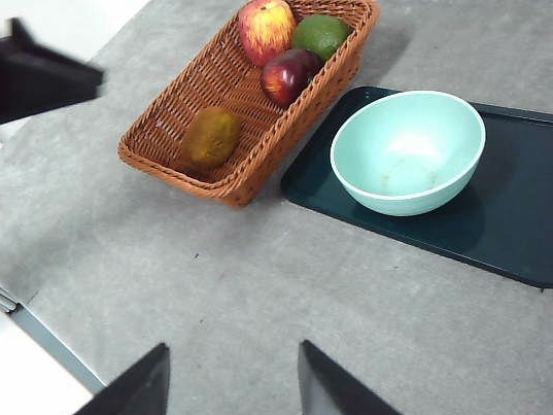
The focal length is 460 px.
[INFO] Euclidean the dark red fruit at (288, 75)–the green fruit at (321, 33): 6.4 centimeters
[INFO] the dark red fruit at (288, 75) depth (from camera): 48.8 centimeters
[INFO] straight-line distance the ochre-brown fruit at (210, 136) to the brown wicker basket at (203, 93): 11.3 centimeters
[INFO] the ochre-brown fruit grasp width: 5.6 centimeters
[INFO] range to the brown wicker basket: 57.8 centimeters
